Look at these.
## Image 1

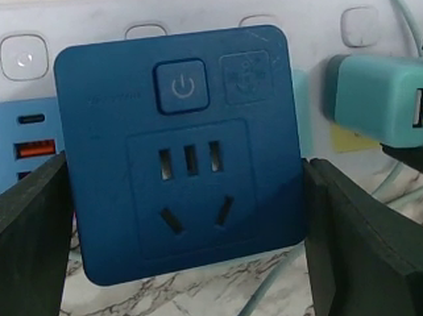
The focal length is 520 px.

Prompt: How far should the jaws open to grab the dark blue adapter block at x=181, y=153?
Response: The width of the dark blue adapter block at x=181, y=153 is 57 mm.

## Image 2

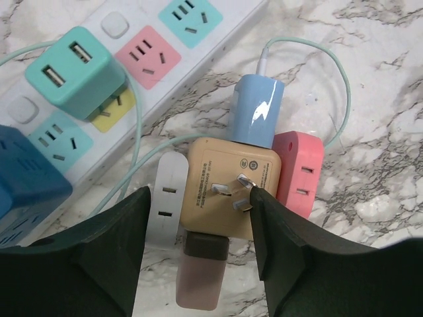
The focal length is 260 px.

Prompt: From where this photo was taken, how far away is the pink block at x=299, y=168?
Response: The distance between the lens and the pink block at x=299, y=168 is 147 mm.

